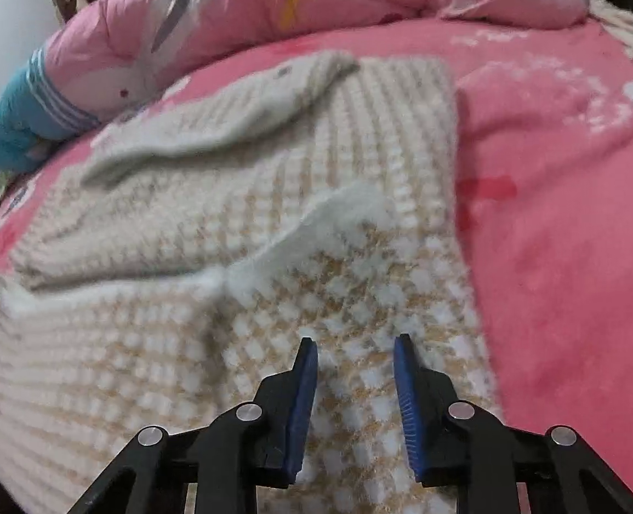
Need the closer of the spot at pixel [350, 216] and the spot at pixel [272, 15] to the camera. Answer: spot at pixel [350, 216]
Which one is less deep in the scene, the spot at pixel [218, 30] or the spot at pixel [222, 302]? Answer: spot at pixel [222, 302]
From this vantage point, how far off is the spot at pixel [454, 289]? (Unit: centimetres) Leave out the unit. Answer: 12.2
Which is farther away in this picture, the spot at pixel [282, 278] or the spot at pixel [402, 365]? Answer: spot at pixel [282, 278]
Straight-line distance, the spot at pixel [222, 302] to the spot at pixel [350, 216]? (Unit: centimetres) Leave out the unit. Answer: 7.0
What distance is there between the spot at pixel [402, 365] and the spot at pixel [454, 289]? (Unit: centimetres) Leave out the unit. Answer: 4.2
